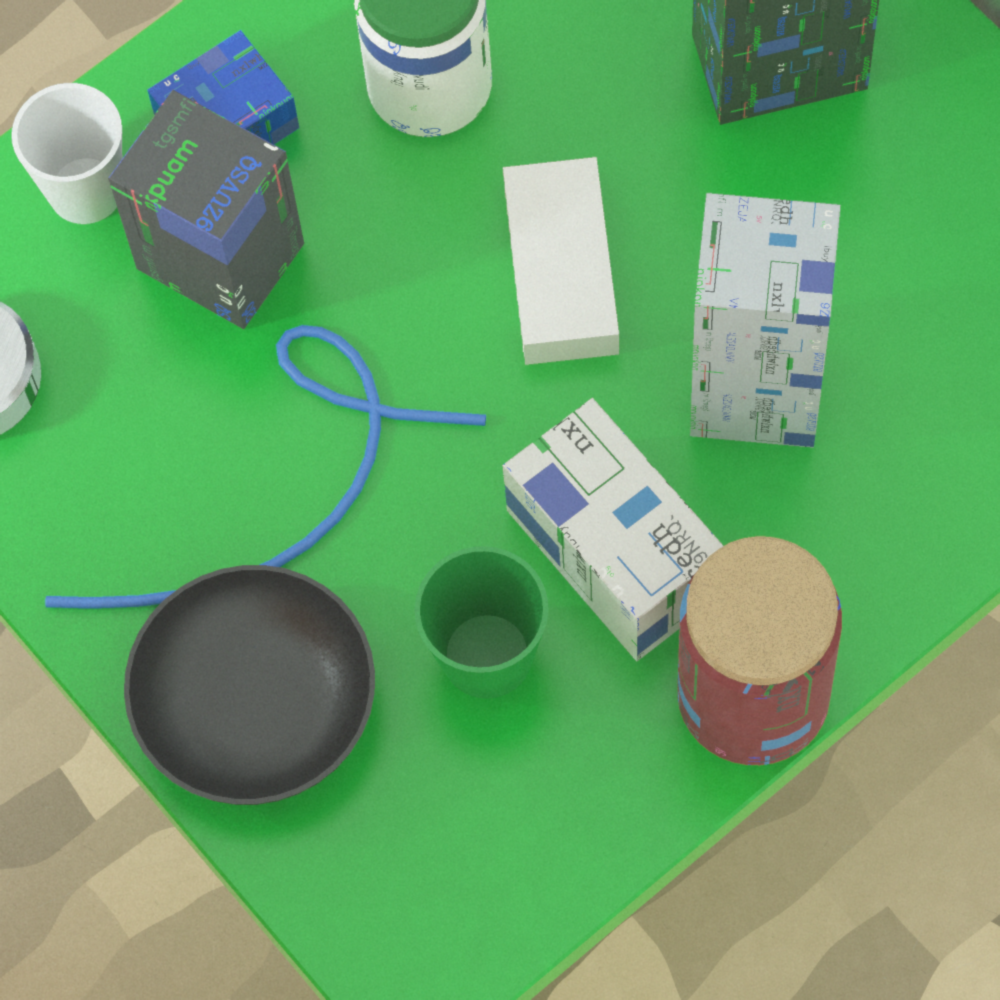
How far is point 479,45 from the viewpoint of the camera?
6.800ft

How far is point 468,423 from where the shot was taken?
6.788ft

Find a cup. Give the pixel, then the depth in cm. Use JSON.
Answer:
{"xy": [71, 149], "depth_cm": 213.2}

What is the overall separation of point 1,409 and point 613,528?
1.222ft

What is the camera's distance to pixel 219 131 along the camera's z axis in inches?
79.18

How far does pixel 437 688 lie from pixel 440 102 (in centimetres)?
35.7

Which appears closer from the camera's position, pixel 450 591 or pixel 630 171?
pixel 450 591

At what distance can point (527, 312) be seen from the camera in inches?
81.33

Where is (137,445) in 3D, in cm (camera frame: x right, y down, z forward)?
(-21.5, -3.2, 207.6)

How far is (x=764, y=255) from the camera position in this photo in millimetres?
1899

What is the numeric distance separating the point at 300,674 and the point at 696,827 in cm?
24.4

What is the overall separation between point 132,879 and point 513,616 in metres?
0.754

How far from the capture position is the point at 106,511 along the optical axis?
2061 mm

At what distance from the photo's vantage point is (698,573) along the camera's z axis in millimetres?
1871

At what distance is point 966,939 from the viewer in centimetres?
263.3

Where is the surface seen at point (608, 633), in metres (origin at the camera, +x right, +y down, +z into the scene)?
(0.063, 0.077, 2.022)

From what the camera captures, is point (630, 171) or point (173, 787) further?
point (630, 171)
